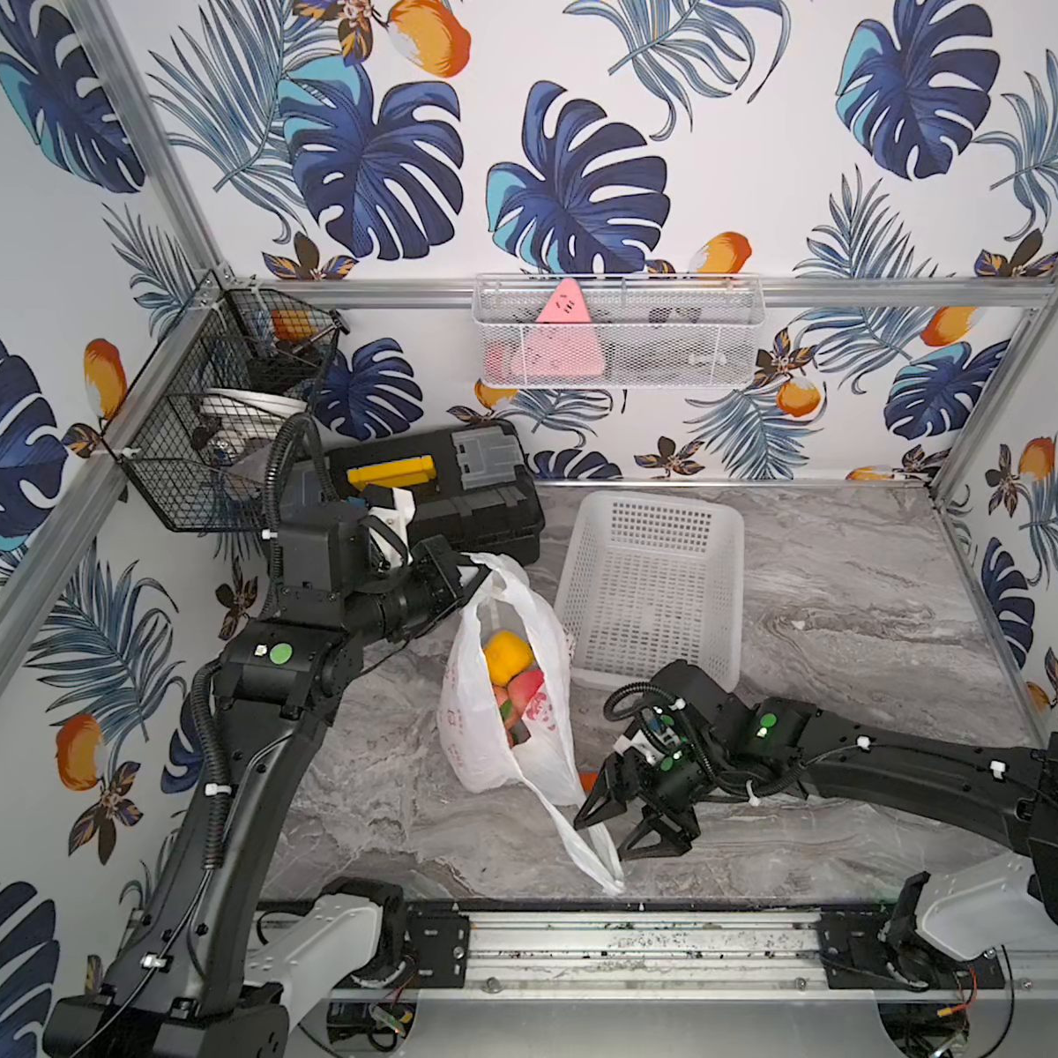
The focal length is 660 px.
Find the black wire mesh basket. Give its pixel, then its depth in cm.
(219, 412), 80.4 cm
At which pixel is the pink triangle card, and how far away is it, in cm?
(560, 346), 88.3 cm
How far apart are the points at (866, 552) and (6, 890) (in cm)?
119.3
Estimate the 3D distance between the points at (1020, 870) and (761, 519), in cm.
74.3
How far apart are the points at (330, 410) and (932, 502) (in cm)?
111.1
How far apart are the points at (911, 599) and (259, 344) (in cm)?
110.7
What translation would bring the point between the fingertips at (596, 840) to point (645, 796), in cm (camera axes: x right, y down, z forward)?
4.9, -7.3, -6.7
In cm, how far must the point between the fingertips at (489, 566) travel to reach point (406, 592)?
12.9
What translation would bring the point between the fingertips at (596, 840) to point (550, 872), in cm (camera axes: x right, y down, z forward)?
-5.7, 8.2, 9.8
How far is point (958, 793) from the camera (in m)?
0.480
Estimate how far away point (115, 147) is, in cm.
76.4
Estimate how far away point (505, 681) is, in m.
0.875
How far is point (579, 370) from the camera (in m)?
0.918
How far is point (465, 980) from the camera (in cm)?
74.1
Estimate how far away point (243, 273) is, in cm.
94.5
